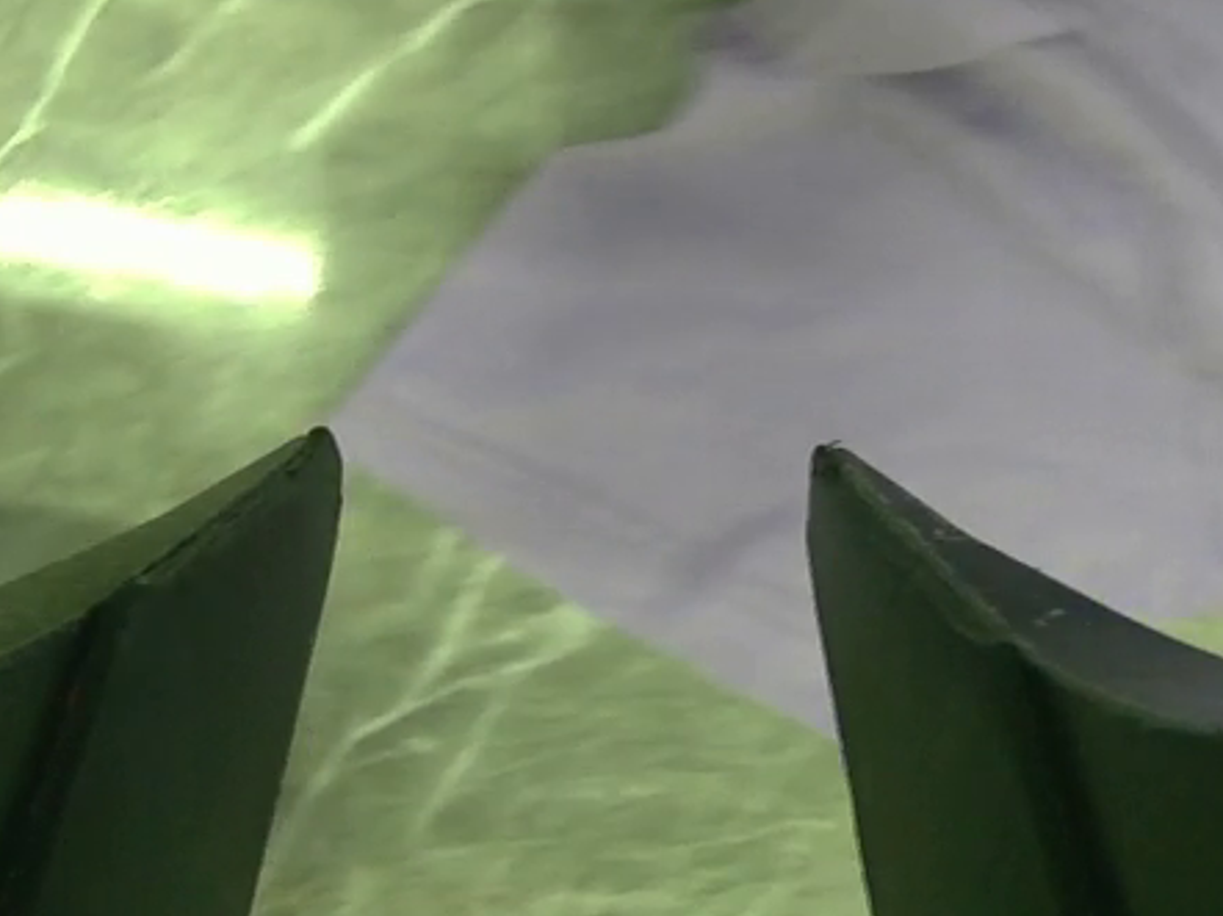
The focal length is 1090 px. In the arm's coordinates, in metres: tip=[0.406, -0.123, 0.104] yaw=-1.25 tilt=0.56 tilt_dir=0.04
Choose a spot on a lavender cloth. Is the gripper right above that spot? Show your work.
Lavender cloth: at (1088, 206)
Going straight down, the gripper lands at: (518, 278)
Offset right in the picture ≈ 0.126 m
Offset up in the picture ≈ 0.015 m
Picture right, in the arm's axes = (cos(yaw), sin(yaw)) = (cos(-1.25), sin(-1.25)) = (0.315, -0.949)
Picture up, in the arm's axes = (-sin(yaw), cos(yaw)) = (0.949, 0.315)
Move = offset right * picture right + offset up * picture up = 0.126 * (0.315, -0.949) + 0.015 * (0.949, 0.315) = (0.054, -0.115) m
New position = tip + move = (0.406, -0.123) + (0.054, -0.115) = (0.460, -0.238) m
Length of the move = sqrt(0.054^2 + (-0.115)^2) = 0.127 m
Lined up (within 0.02 m)? 0.127 >= 0.02, so no
